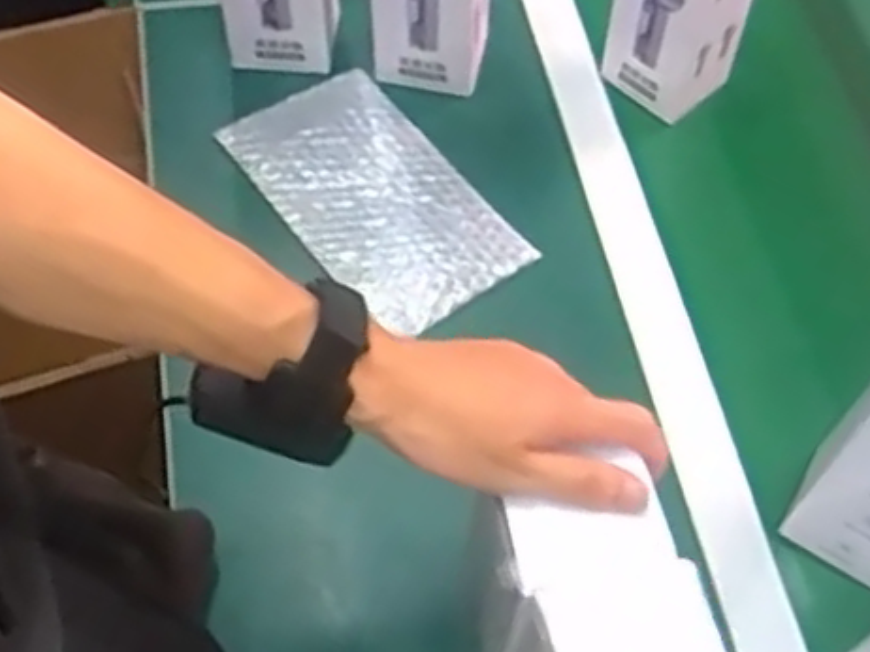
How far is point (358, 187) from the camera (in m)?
0.802
